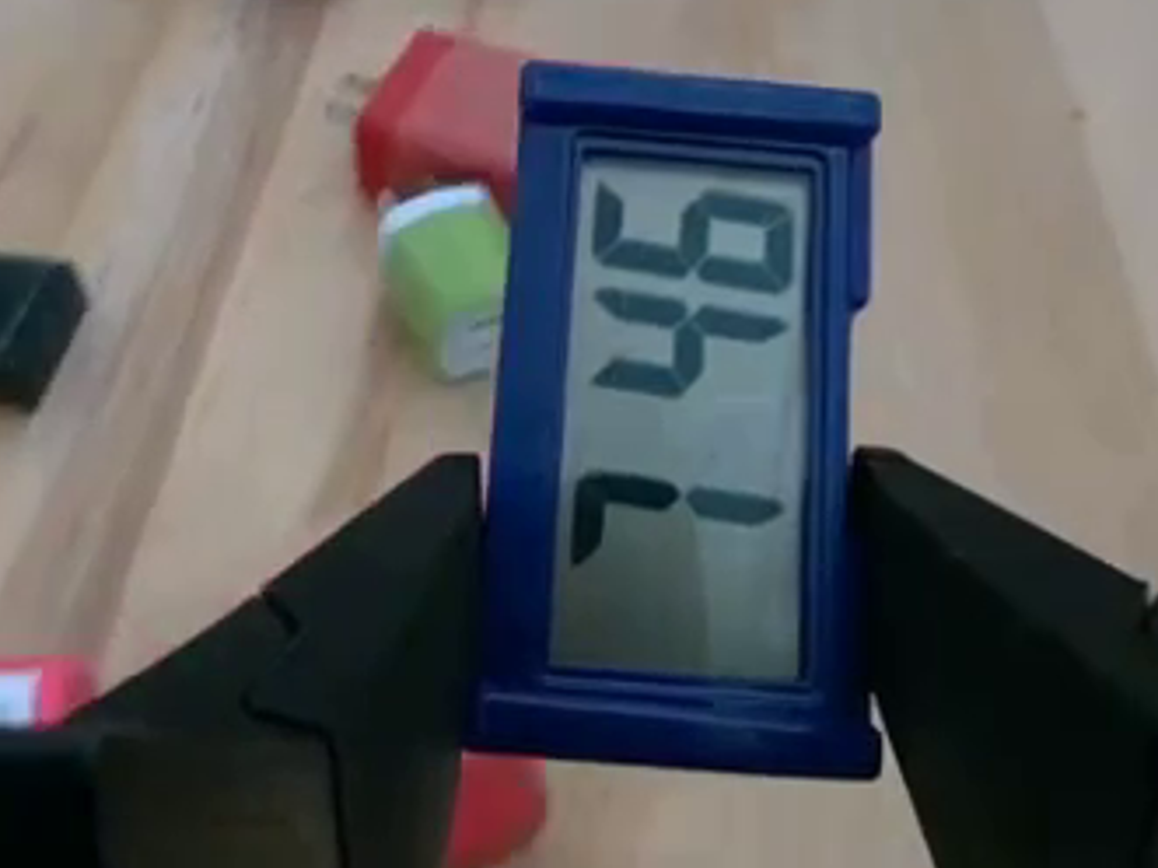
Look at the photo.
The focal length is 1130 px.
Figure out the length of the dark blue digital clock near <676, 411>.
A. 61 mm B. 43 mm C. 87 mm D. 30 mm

A

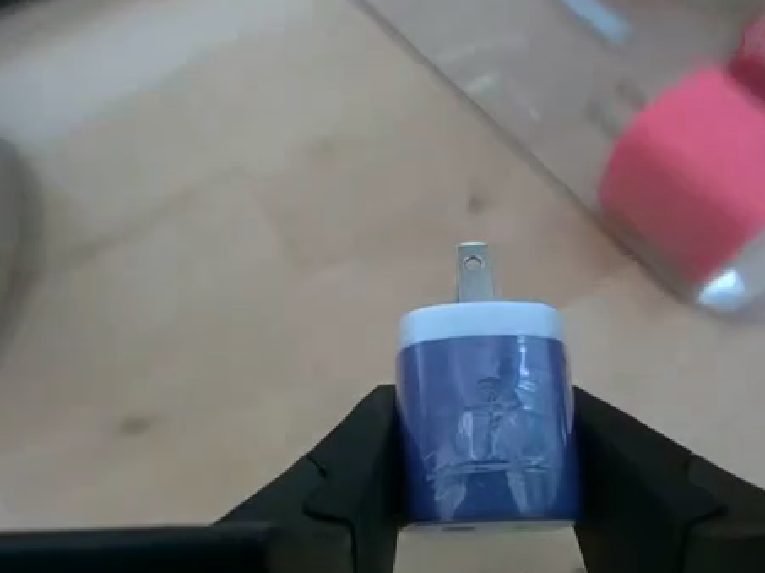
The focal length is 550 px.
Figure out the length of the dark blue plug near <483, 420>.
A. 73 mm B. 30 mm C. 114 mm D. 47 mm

D

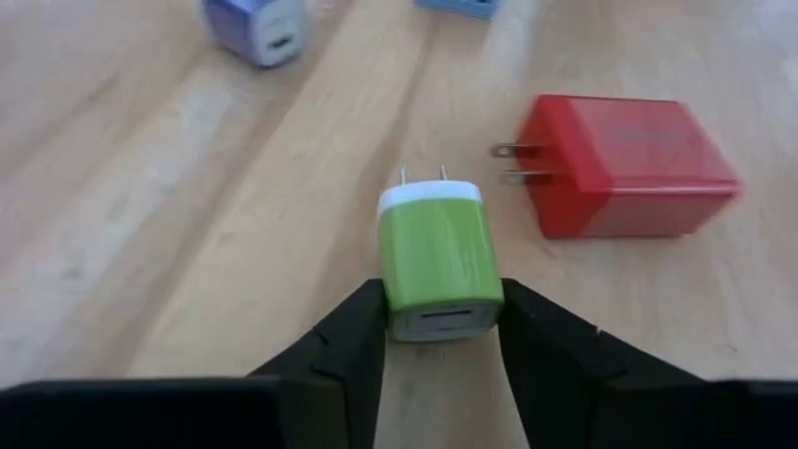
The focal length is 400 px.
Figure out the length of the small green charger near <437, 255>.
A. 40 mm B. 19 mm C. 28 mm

A

